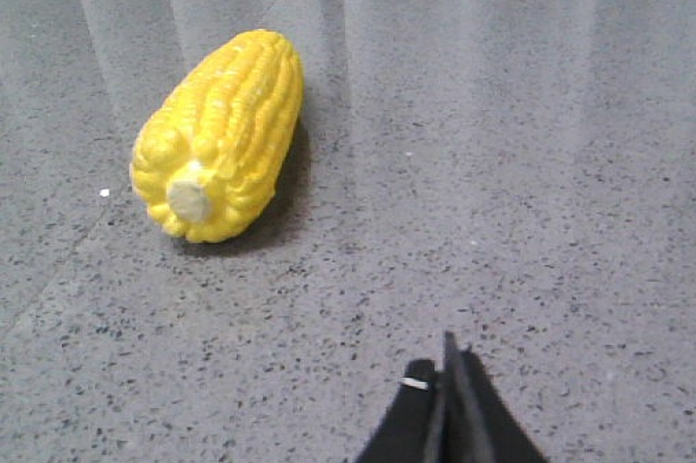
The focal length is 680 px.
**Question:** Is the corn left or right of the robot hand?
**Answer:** Left

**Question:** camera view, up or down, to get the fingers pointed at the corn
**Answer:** Up

